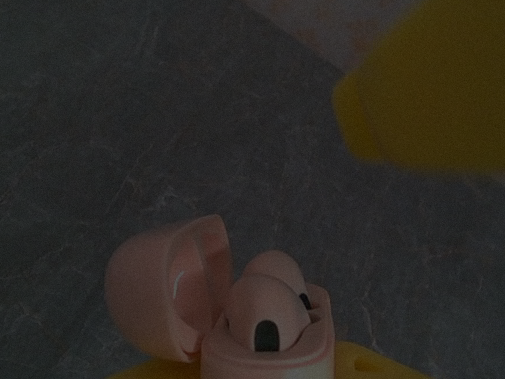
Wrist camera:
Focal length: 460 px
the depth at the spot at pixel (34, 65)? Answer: Around 40 centimetres.
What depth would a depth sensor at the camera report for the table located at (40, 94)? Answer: Roughly 38 centimetres.
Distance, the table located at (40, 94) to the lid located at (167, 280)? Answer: Straight line: 36 centimetres.
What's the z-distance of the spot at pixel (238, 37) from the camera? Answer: Close to 56 centimetres.
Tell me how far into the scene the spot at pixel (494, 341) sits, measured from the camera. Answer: Looks like 37 centimetres.
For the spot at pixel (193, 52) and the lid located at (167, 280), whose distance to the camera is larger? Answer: the spot at pixel (193, 52)
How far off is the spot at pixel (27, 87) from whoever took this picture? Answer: It's about 38 centimetres away.
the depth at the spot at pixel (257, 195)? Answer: Roughly 39 centimetres.
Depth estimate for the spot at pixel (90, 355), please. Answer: About 26 centimetres.
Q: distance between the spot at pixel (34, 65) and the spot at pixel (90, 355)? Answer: Roughly 26 centimetres in a straight line.
